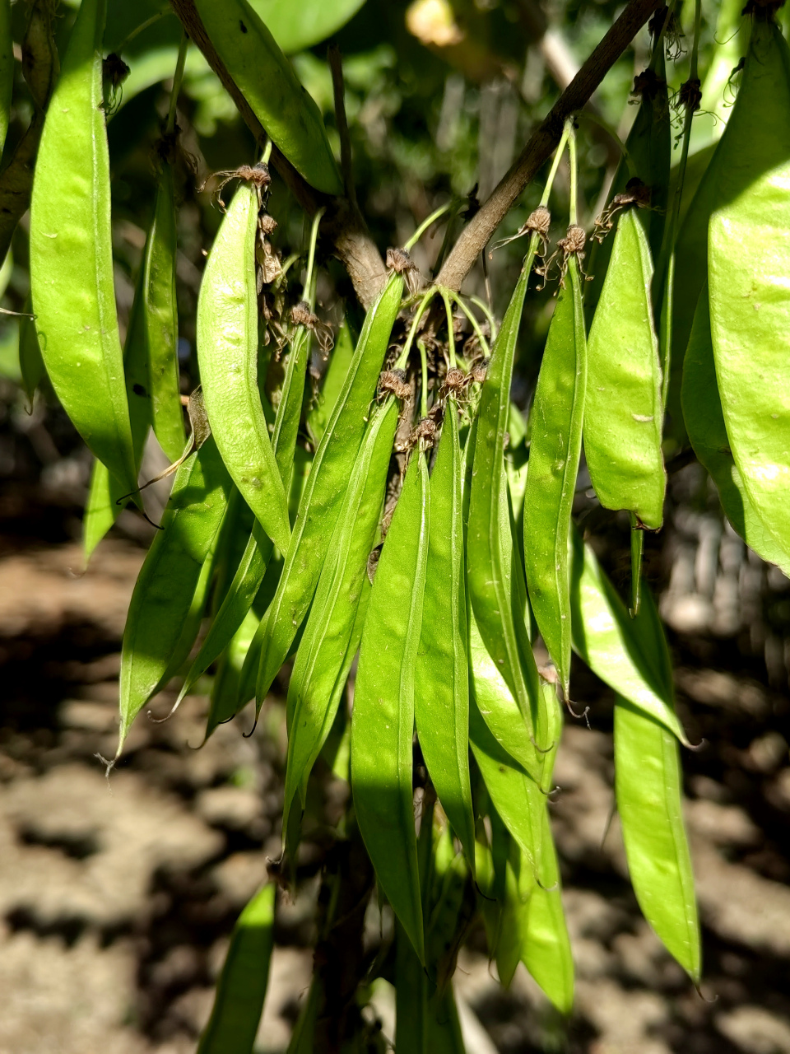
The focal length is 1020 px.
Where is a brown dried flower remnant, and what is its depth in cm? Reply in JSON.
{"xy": [244, 176], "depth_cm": 17.2}
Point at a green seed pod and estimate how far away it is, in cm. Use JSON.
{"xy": [393, 703], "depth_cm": 17.3}
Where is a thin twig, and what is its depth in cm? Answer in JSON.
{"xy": [341, 121], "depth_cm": 19.6}
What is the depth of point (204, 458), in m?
0.187
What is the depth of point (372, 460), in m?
0.173
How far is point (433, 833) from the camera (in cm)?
21.0
